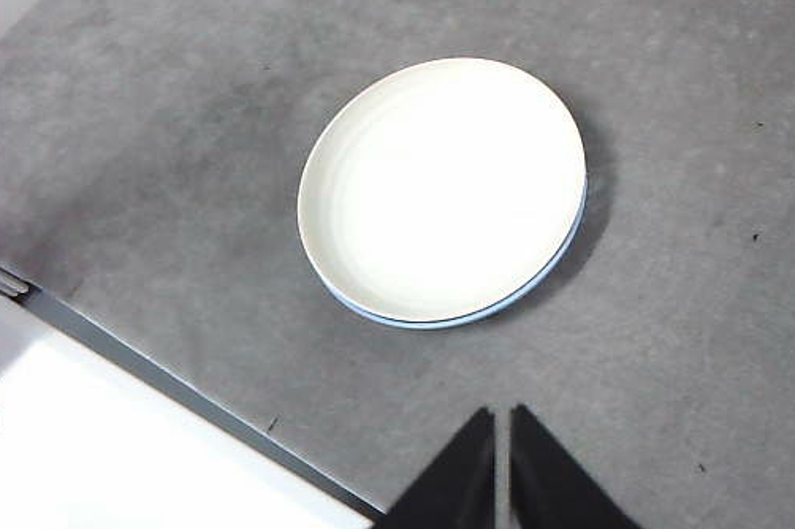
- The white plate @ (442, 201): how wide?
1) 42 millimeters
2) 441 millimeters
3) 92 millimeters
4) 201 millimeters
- 4)
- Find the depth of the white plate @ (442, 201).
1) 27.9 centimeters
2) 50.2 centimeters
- 2)
